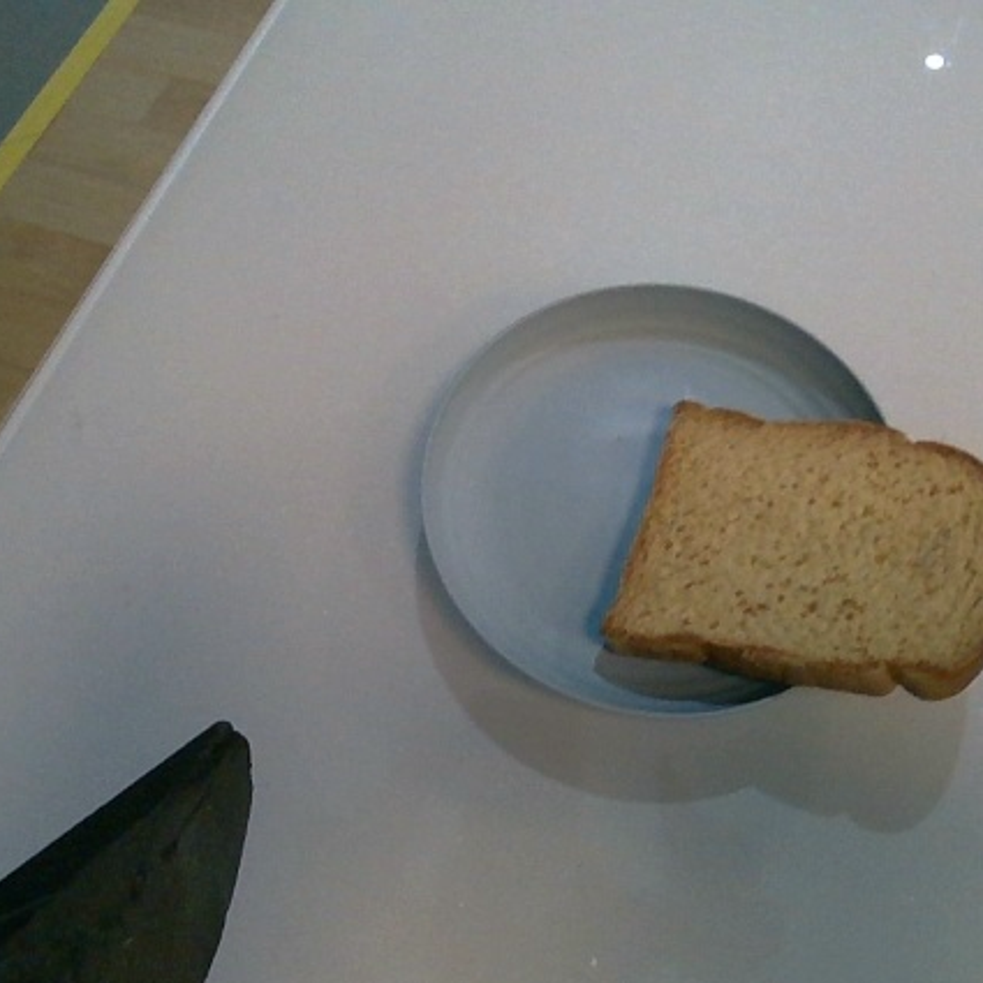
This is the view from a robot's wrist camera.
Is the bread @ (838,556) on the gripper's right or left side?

Pretty sure it's right.

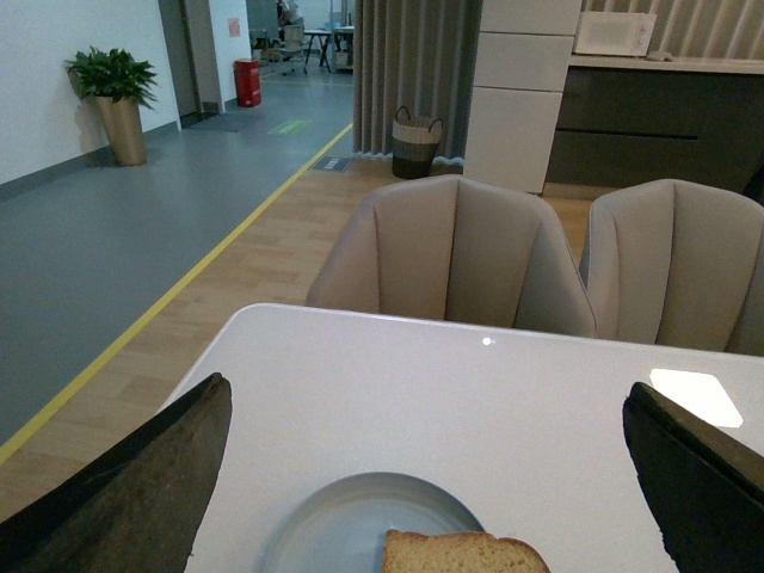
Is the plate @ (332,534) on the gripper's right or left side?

Pretty sure it's left.

